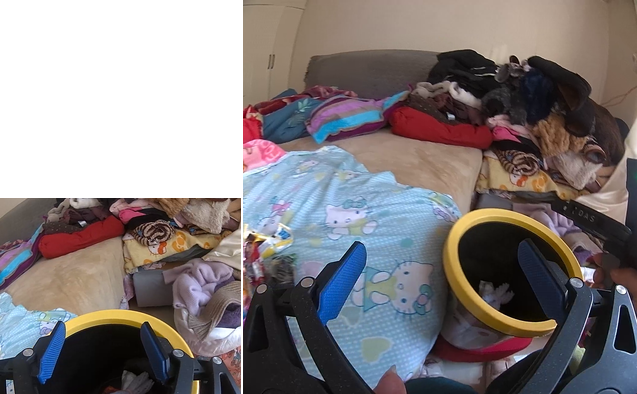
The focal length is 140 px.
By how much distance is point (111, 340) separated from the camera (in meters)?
0.278

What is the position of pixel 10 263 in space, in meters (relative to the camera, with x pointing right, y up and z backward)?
(-0.616, 0.181, -0.621)

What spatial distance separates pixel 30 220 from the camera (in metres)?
1.209

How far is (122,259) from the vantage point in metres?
0.761

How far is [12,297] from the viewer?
492 mm

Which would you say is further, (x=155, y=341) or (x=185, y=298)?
(x=185, y=298)

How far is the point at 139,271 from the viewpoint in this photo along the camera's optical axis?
758 mm

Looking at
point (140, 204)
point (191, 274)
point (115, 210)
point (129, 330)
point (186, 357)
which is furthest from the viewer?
point (115, 210)

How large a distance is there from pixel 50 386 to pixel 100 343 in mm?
133

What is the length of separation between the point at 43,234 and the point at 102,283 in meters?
0.558

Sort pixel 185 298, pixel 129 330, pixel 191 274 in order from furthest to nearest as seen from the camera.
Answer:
pixel 191 274 > pixel 185 298 > pixel 129 330

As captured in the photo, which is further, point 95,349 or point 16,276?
point 16,276

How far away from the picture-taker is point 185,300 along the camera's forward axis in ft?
1.344

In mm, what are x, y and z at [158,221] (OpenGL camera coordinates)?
(195, 354, -610)

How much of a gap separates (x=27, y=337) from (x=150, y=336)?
1.002ft

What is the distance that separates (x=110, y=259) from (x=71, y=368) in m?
0.503

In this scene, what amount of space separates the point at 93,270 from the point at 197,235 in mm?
536

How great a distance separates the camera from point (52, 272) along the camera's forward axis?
0.574 metres

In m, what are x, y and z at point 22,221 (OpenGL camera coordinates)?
(-1.121, 0.868, -1.220)

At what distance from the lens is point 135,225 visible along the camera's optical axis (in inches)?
26.85

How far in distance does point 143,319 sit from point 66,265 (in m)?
0.488

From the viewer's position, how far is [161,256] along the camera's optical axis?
686 millimetres

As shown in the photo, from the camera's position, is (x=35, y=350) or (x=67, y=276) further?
(x=67, y=276)
